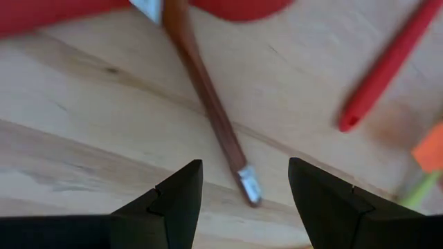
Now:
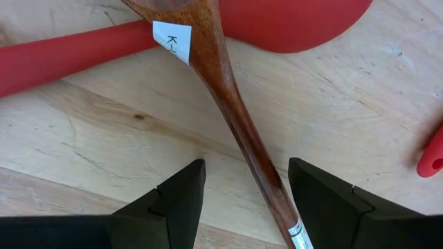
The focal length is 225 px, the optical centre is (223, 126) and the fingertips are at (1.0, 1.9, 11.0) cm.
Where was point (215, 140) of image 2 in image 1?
[178, 94]
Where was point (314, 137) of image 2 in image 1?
[261, 95]
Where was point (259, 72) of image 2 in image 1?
[217, 36]
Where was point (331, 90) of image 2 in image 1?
[276, 57]
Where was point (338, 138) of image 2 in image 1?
[280, 97]
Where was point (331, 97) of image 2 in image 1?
[276, 63]
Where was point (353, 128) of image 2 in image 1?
[292, 89]
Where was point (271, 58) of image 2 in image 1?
[227, 26]
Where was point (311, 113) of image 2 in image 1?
[258, 74]
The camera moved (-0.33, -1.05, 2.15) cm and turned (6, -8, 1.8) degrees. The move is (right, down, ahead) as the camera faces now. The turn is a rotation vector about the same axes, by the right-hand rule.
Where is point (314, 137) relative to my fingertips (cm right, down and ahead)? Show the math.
Same point in image 1: (261, 95)
Lens distortion: small
Without the rotation = (261, 95) rotated by (-6, 8, -1.8) degrees = (293, 116)
Disparity in x = 293 - 314 = -21 px
Pixels from centre = 293 - 223 = 70 px
Depth = (focal length * move right - pixels from centre * move ahead) / disparity = (225 * (-0.33) - 70 * 2.15) / (-21) = (-74.25 - 150.5) / (-21) = -224.75 / (-21) = 10.7 cm
Right of the camera = (x - centre x) * depth / focal length = (314 - 223) * 10.7 / 225 = 4.3 cm
Down from the camera = (y - centre y) * depth / focal length = (137 - 126) * 10.7 / 225 = 0.5 cm
From the fingertips = (right, down, depth) - fingertips = (4.3, 0.5, 10.7) - (1.0, 1.9, 11.0) = (3.3, -1.4, -0.3) cm
Would the fingertips close on that exact spot? maybe
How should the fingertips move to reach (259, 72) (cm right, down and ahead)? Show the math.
Same point in image 1: (217, 36)
Lens distortion: small
Without the rotation = (217, 36) rotated by (-6, 8, -1.8) degrees = (246, 62)
Disparity in x = 246 - 259 = -13 px
Pixels from centre = 246 - 223 = 23 px
Depth = (focal length * move right - pixels from centre * move ahead) / disparity = (225 * (-0.33) - 23 * 2.15) / (-13) = (-74.25 - 49.45) / (-13) = -123.7 / (-13) = 9.5 cm
Right of the camera = (x - centre x) * depth / focal length = (259 - 223) * 9.5 / 225 = 1.5 cm
Down from the camera = (y - centre y) * depth / focal length = (72 - 126) * 9.5 / 225 = -2.3 cm
From the fingertips = (right, down, depth) - fingertips = (1.5, -2.3, 9.5) - (1.0, 1.9, 11.0) = (0.5, -4.2, -1.5) cm
Would the fingertips close on that exact spot? no
